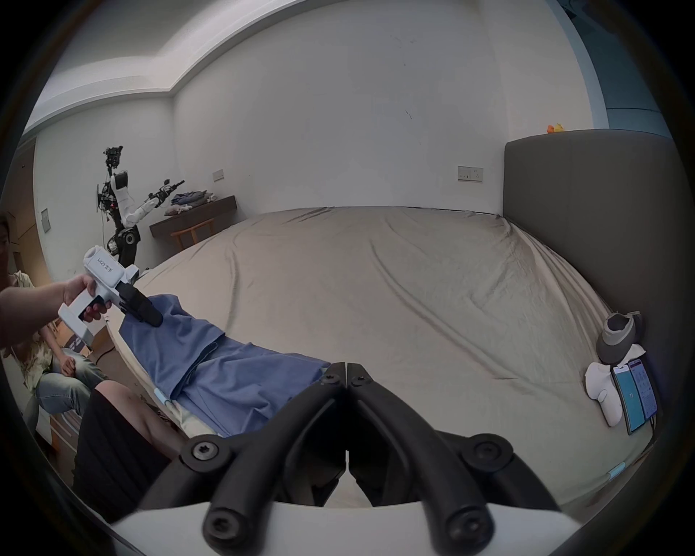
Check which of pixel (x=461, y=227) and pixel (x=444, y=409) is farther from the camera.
pixel (x=461, y=227)
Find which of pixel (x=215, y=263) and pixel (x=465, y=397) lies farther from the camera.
pixel (x=215, y=263)
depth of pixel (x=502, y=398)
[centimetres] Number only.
20.2
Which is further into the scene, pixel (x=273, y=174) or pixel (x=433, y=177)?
pixel (x=273, y=174)
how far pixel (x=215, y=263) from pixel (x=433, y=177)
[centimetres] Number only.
134.1
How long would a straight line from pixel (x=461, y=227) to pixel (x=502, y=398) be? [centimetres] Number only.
83.1
